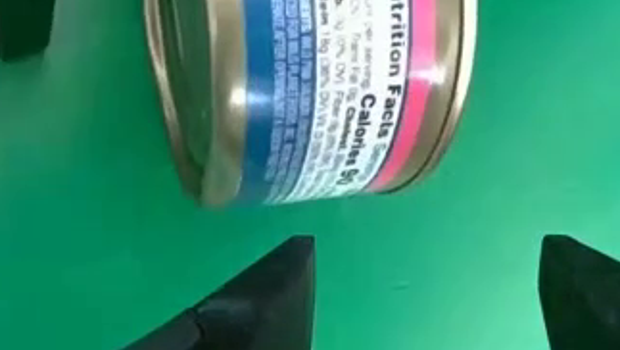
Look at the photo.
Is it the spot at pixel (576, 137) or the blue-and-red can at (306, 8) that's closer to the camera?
The blue-and-red can at (306, 8) is in front.
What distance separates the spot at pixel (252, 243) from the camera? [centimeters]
It's about 16.6 centimeters away.
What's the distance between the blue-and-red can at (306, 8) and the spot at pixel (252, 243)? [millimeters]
Estimated: 86 millimeters.
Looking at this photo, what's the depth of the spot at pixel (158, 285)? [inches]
That's 6.1 inches.
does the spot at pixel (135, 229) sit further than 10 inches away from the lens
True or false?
false
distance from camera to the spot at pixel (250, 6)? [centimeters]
9.1 centimeters.
